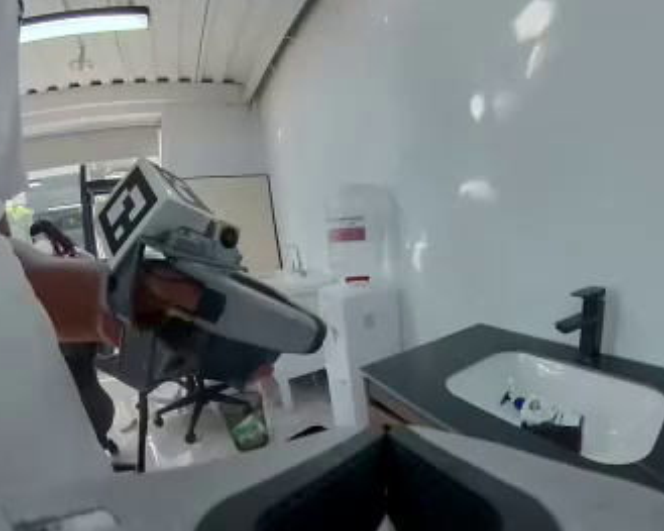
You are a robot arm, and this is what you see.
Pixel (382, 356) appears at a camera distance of 135.0 cm.
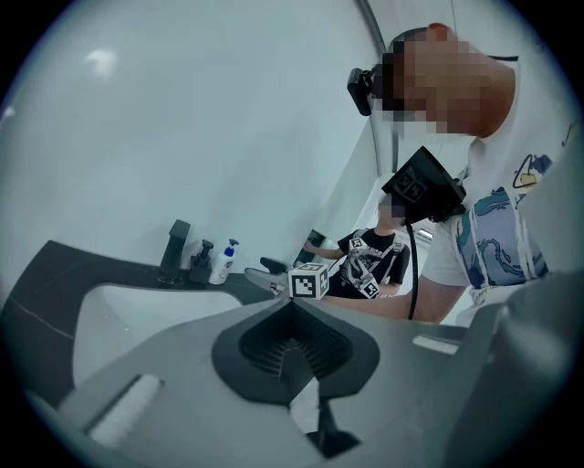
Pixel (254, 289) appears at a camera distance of 55.2 cm.
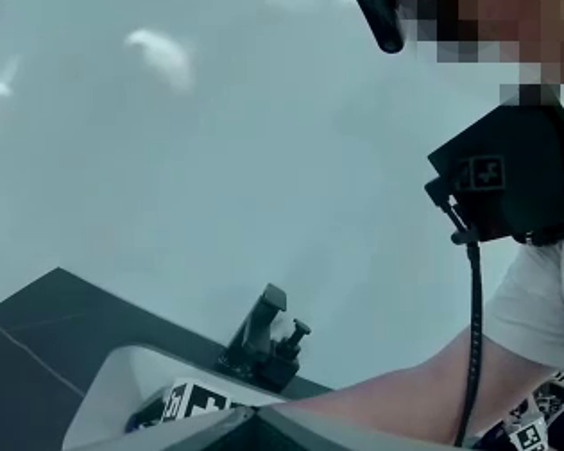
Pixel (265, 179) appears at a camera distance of 51.6 cm.
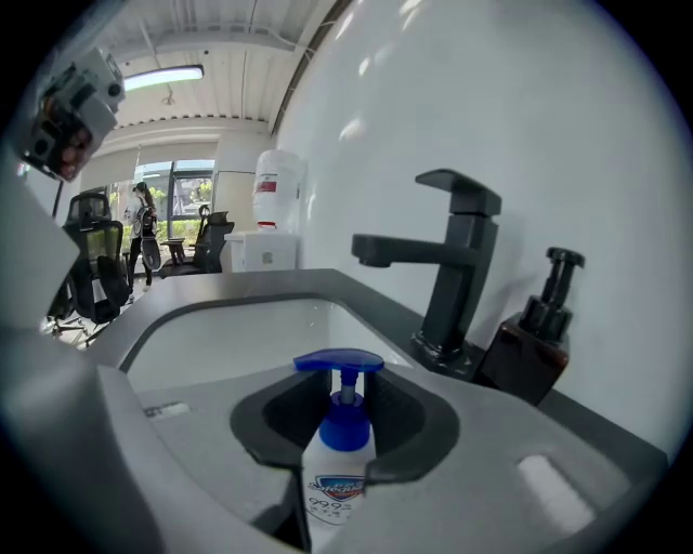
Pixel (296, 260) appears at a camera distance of 92.3 cm.
